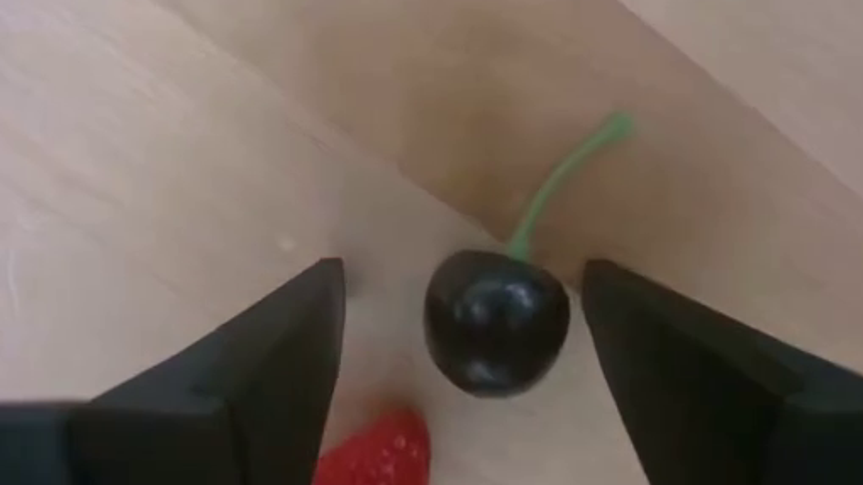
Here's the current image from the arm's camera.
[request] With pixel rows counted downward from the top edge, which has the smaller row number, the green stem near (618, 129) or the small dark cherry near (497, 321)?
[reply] the green stem
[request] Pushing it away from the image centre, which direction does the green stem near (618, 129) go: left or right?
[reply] right
